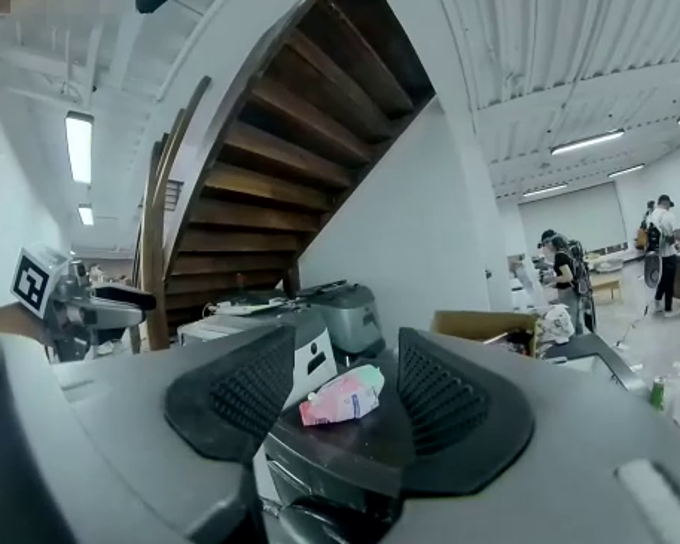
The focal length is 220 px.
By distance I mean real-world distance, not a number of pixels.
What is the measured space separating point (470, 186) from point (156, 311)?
8.189 feet

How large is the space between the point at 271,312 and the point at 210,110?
1326 mm

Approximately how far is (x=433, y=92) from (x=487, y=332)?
5.589 ft

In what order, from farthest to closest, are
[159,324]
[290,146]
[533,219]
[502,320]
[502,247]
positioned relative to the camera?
[533,219], [502,247], [159,324], [290,146], [502,320]

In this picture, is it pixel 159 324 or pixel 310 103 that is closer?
pixel 310 103

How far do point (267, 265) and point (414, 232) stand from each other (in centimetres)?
139.8

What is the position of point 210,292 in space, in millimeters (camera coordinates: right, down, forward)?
(-1228, 229, 2028)

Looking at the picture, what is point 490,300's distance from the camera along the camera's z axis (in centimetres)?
147.8

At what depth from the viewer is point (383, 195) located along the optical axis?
5.645 ft

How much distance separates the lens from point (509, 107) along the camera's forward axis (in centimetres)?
149.1

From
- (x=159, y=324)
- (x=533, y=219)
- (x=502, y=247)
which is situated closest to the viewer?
(x=159, y=324)

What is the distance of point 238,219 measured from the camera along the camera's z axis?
4.784ft

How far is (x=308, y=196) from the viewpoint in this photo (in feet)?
5.57

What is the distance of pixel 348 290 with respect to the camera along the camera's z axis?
156.8 cm

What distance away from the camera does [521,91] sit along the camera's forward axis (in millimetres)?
1277

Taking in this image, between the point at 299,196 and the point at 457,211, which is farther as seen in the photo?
the point at 299,196

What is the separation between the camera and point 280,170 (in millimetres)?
1346

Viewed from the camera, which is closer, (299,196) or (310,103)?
(310,103)

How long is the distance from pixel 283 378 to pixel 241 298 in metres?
1.96

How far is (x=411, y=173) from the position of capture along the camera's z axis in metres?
1.57

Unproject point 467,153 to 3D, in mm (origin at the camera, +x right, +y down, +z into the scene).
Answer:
(1075, -940, 1526)

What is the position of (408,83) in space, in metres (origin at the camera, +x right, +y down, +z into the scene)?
(0.516, -1.373, 1.251)

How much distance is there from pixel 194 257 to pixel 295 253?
954 mm
